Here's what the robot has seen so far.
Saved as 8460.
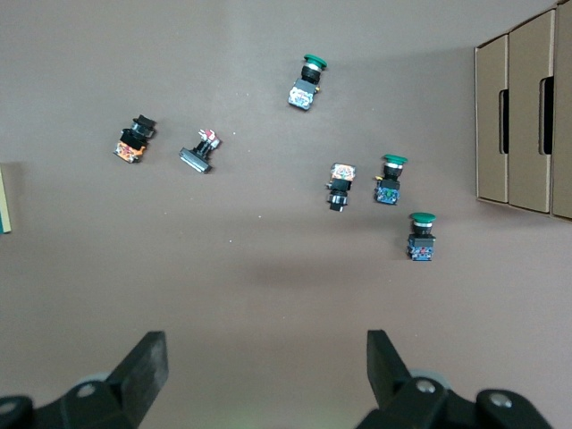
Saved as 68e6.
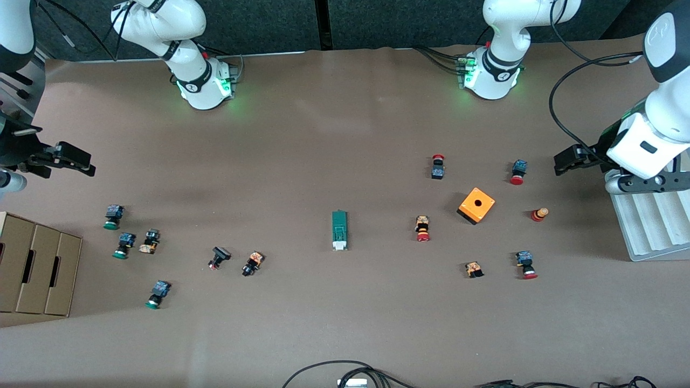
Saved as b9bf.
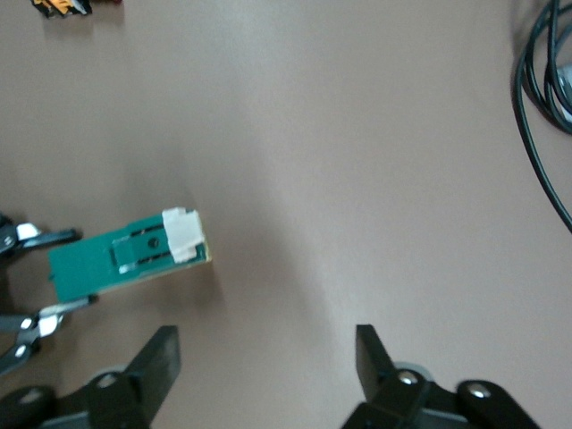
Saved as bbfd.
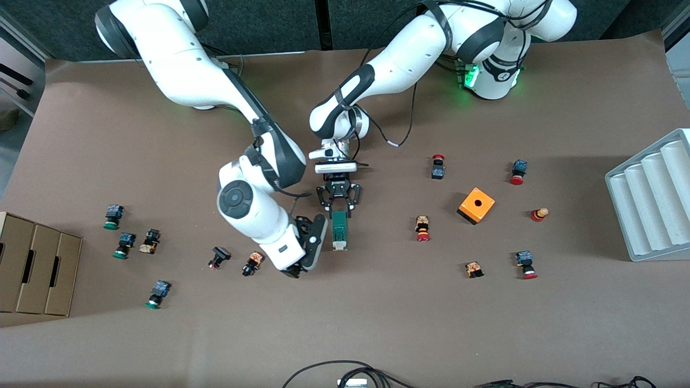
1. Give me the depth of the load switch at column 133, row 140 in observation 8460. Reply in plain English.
Estimated at 549 millimeters.
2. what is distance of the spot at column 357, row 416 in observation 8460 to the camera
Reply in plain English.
About 662 millimeters.
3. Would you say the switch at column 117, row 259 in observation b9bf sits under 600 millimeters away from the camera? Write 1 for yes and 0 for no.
1
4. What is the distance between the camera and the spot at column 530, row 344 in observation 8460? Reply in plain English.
629 millimeters or so.
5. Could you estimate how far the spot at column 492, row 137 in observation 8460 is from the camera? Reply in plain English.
Around 520 millimeters.
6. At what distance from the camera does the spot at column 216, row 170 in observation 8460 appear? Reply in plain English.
Its depth is about 582 millimeters.
